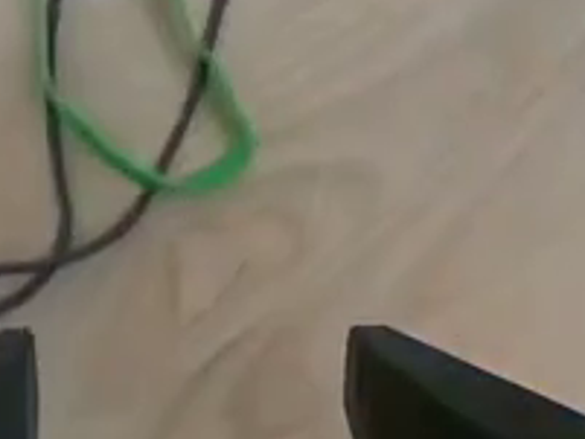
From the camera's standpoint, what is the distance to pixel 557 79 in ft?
0.74

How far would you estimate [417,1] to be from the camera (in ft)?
0.68

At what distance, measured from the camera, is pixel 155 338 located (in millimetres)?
196

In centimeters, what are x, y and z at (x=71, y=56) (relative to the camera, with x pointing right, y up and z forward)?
(-4.3, 3.2, 17.8)

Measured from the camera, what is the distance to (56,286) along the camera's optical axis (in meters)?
0.18

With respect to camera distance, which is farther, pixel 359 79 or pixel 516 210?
pixel 516 210

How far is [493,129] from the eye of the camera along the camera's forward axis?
0.723ft

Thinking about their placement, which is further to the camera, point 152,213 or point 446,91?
point 446,91

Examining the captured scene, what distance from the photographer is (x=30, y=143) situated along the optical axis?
17.7cm

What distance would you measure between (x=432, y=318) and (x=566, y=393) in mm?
43

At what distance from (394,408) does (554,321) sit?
15.0cm

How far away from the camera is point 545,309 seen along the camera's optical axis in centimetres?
23.5

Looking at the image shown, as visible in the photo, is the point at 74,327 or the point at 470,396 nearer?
the point at 470,396

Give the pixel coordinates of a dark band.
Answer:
[109,50]

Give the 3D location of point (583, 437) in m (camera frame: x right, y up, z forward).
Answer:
(0.023, -0.018, 0.082)

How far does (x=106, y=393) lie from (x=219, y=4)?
3.26 inches

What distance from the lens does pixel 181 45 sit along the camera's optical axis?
18.7 centimetres

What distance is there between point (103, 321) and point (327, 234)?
0.170 feet
